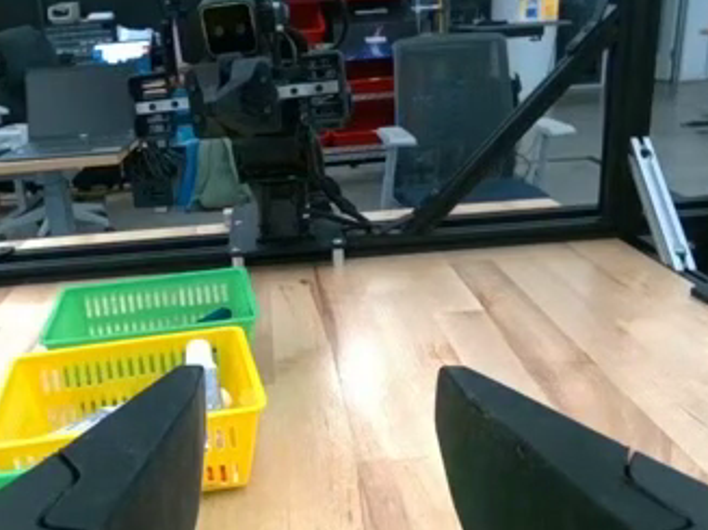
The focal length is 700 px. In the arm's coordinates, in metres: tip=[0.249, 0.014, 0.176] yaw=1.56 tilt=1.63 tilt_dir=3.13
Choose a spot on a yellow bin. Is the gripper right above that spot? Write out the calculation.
Yellow bin: pixel (70, 381)
Spot straight below the gripper: below the picture
Offset right in the picture ≈ -0.149 m
Offset up in the picture ≈ 0.322 m
Picture right, in the arm's axes = (cos(yaw), sin(yaw)) = (cos(1.56), sin(1.56)) = (0.011, 1.000)
Picture up, in the arm's axes = (-sin(yaw), cos(yaw)) = (-1.000, 0.011)
Move = offset right · picture right + offset up · picture up = -0.149 · (0.011, 1.000) + 0.322 · (-1.000, 0.011) = (-0.324, -0.145) m
Target = tip + move = (0.249, 0.014) + (-0.324, -0.145) = (-0.075, -0.131) m
Distance to move = √((-0.324)² + (-0.145)²) = 0.355 m
Lined up (within 0.02 m)? 0.355 ≥ 0.02, so no
